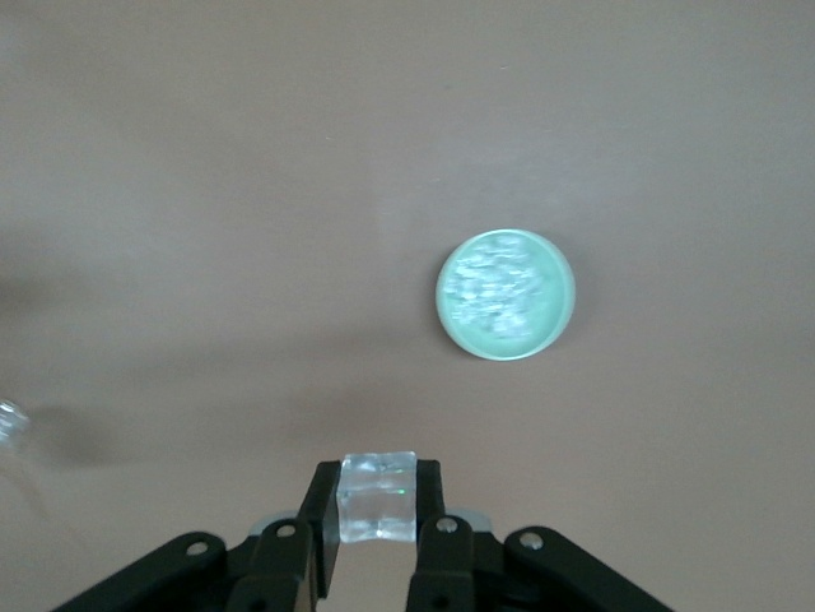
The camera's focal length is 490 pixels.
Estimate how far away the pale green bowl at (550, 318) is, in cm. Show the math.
True size ≈ 14.3 cm
Edge pixels: (437, 295), (574, 295)
Apparent size = 574 − 437 = 137 px
Distance from the camera = focal length × true size ÷ apparent size = 490 × 14.3 ÷ 137 = 51.1 cm
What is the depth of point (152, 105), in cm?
55.1
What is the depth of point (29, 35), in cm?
54.7
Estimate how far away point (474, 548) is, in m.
0.11
